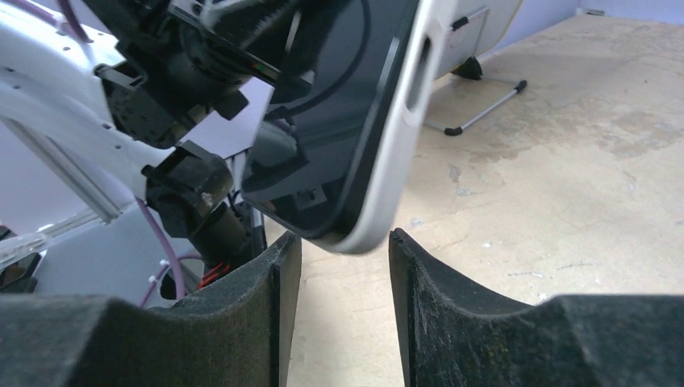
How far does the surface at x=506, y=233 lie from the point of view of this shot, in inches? 13.6 in
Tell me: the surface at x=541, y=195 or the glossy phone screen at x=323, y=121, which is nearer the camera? the glossy phone screen at x=323, y=121
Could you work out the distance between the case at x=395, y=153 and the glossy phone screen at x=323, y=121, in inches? 1.1 in
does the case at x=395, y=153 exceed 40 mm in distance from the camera yes
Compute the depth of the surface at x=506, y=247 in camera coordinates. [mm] 334 mm
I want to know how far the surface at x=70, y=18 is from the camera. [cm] 27.8 cm
